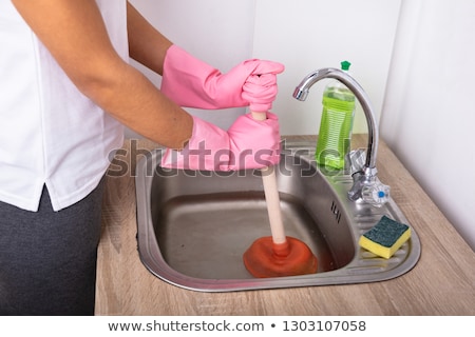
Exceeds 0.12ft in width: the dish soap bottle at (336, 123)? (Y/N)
Y
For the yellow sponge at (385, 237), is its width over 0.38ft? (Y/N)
N
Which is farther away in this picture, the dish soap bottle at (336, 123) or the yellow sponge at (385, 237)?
the dish soap bottle
